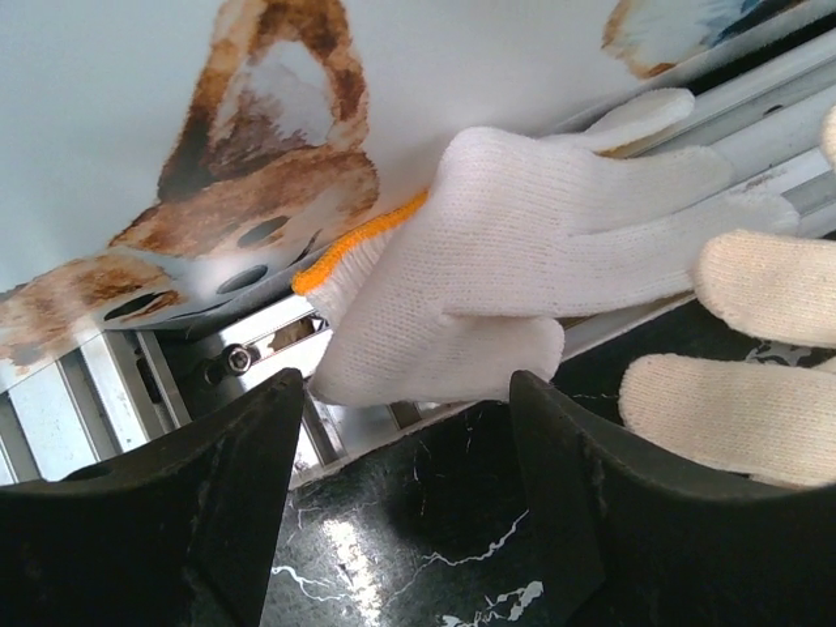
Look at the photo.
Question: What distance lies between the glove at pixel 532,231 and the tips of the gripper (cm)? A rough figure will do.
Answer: 6 cm

